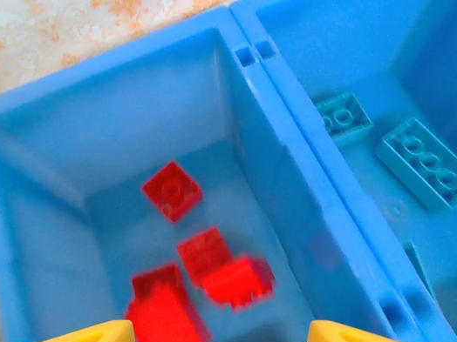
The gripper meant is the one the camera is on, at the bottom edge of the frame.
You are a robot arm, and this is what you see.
**Question:** Could you work out how far sideways the hand must move to line up with the red bricks at (x=172, y=190) in m? Reply in plain English.
**Answer:** To be in line with the red bricks at (x=172, y=190), the fingertips should slide 0.035 metres left.

**Question:** How far forward, along the gripper's axis, is the red bricks at (x=172, y=190) from the tips of the jaws in m? Reply in plain English.
**Answer:** Projected onto the approach axis, the distance from the fingertips to the red bricks at (x=172, y=190) comes to 0.159 metres.

**Question:** For the blue bricks at (x=429, y=165), what's the left/right correction for the gripper in m? Reply in plain English.
**Answer:** The left/right gap between the gripper fingers and the blue bricks at (x=429, y=165) measures 0.149 metres right.

**Question:** How far does the hand need to go straight ahead to be even with the blue bricks at (x=429, y=165) in m? Reply in plain English.
**Answer:** The approach depth from the fingertips to the blue bricks at (x=429, y=165) is about 0.166 metres.

